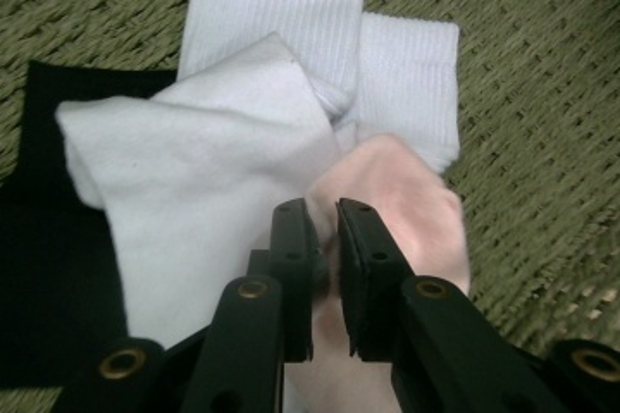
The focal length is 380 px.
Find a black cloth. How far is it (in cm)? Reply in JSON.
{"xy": [23, 314], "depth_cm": 12.4}
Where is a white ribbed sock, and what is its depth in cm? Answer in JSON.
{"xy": [228, 23], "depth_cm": 14.6}
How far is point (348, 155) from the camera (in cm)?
11.3
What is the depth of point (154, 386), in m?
0.053
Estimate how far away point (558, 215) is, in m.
0.183
